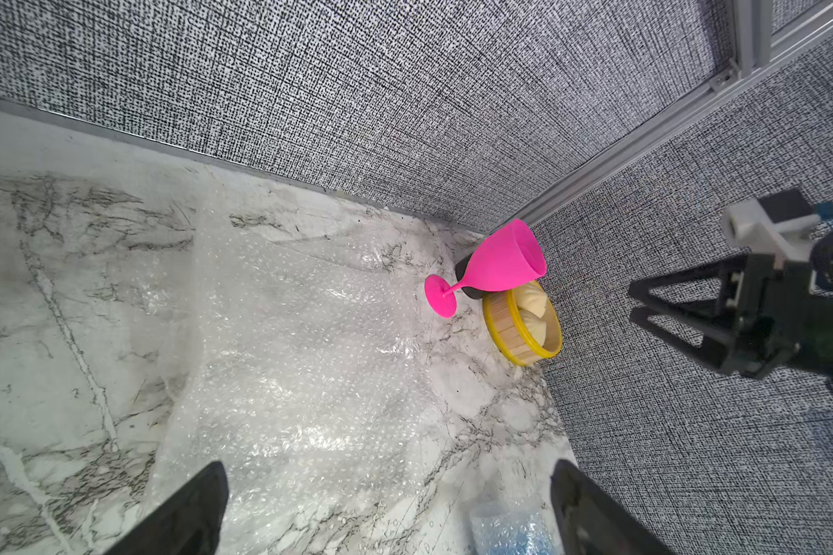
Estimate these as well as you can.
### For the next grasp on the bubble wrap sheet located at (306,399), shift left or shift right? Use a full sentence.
The side of the gripper that the bubble wrap sheet located at (306,399) is on is the left.

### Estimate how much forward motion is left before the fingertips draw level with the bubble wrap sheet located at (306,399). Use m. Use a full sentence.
The axial distance from the jaws to the bubble wrap sheet located at (306,399) is 0.191 metres.

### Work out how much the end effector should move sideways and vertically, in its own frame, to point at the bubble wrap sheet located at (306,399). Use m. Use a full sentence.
Aligning the claw with the bubble wrap sheet located at (306,399) in the gripper's frame takes 0.080 metres to the left and 0.156 metres down.

